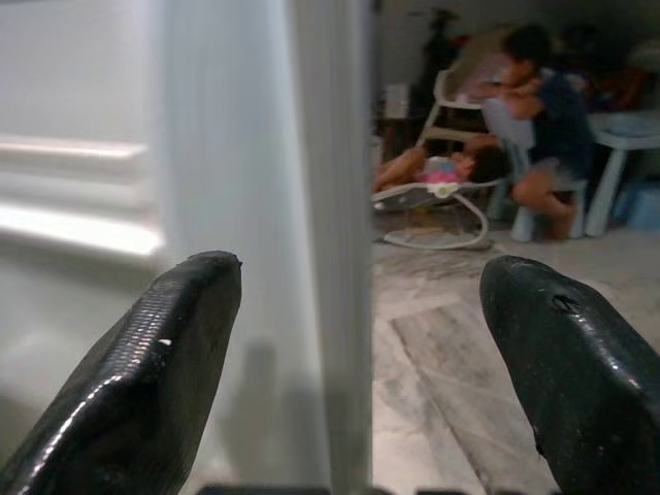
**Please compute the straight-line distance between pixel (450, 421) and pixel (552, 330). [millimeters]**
My estimate is 1102mm.

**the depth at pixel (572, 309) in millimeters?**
It's roughly 70mm from the lens.

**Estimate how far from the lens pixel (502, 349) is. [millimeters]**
The depth is 96mm.

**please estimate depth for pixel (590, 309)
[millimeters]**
Roughly 69mm.

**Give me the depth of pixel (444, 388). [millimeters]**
It's about 1152mm away.

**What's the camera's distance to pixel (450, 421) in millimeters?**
1057mm.

